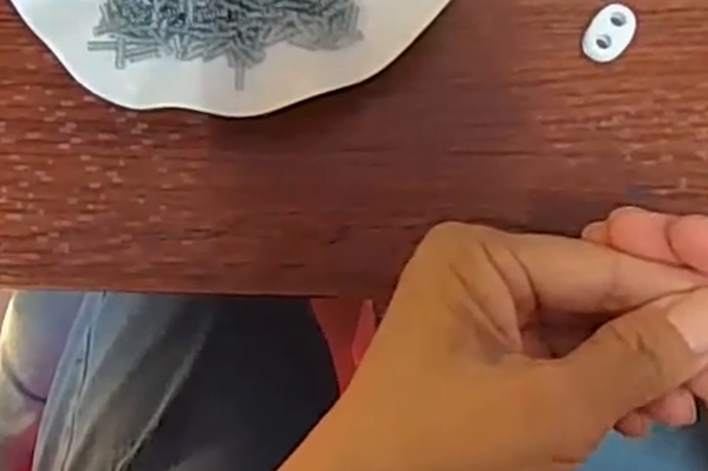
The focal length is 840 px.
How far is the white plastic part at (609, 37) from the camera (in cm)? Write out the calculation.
Opposite edges: (628, 6), (592, 61)
Physical size ≈ 2.4 cm
Size in pixels = √((628 − 592)² + (61 − 6)²) = 66 px
Depth = focal length × physical size / size in pixels = 840 × 2.4 / 66 = 30.5 cm
